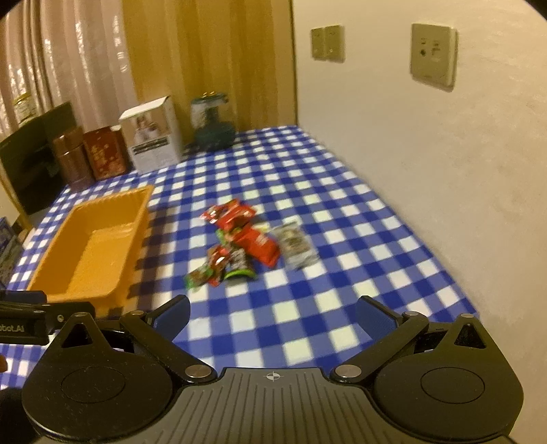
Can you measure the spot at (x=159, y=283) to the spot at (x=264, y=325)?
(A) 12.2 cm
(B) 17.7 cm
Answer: (B) 17.7 cm
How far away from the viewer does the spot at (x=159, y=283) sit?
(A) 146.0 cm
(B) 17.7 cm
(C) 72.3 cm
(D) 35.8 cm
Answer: (D) 35.8 cm
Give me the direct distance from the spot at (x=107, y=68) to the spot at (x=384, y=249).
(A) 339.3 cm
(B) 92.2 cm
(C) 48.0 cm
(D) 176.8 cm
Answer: (D) 176.8 cm
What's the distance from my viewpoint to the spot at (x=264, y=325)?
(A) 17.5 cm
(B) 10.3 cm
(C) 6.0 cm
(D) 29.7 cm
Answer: (D) 29.7 cm
